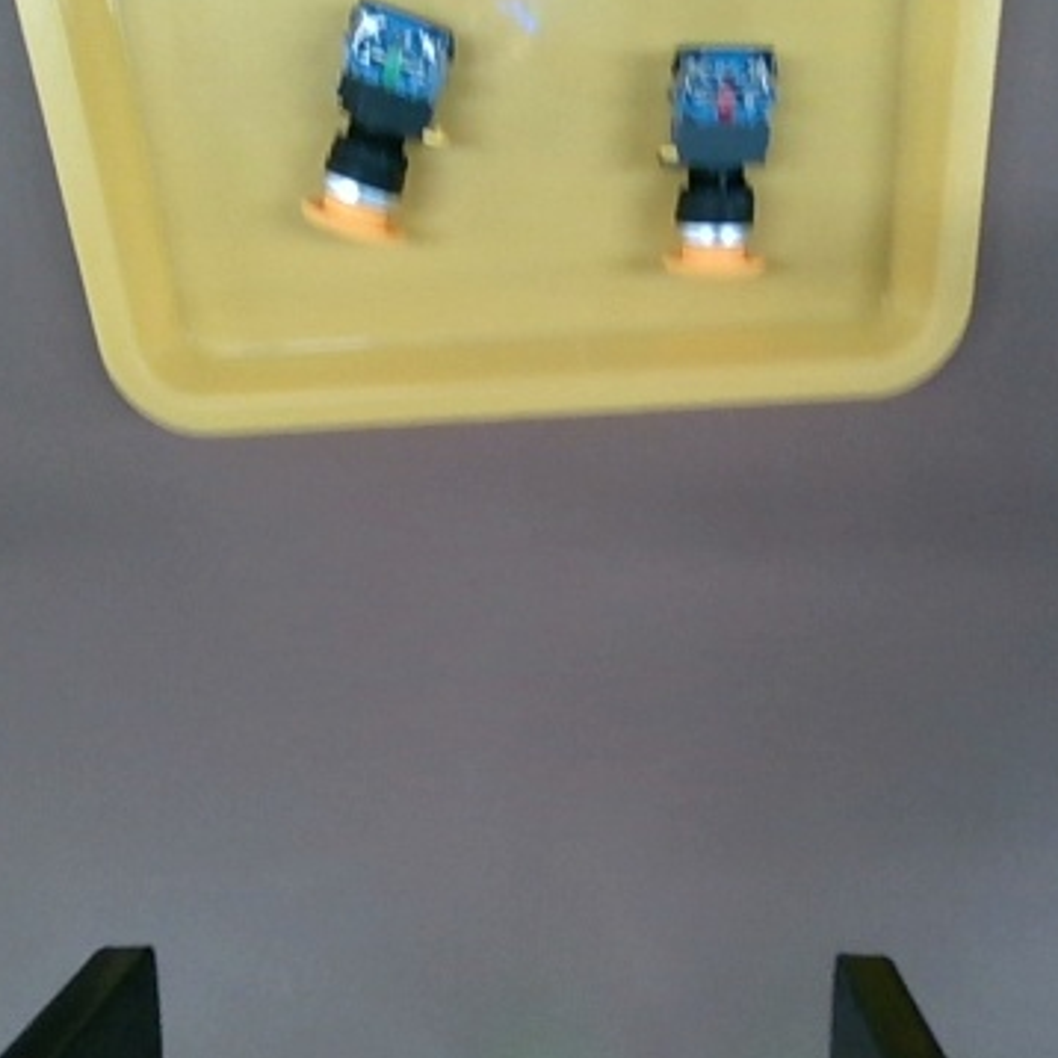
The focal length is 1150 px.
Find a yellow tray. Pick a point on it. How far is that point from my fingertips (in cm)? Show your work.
Where the fingertips would meet: at (508, 979), depth ≈ 16.4 cm
Yellow tray: at (518, 370), depth ≈ 45.2 cm
Forward = object depth - fingertip depth = 45.2 - 16.4 = 28.8 cm
Right of the fingertips ≈ -1.5 cm
Down from the fingertips ≈ -13.6 cm
Distance = √(forward² + right² + down²) = √(28.8² + (-1.5)² + (-13.6)²) = 31.9 cm
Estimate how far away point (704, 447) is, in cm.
48.6
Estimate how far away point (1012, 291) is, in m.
0.460
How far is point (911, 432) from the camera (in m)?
0.486
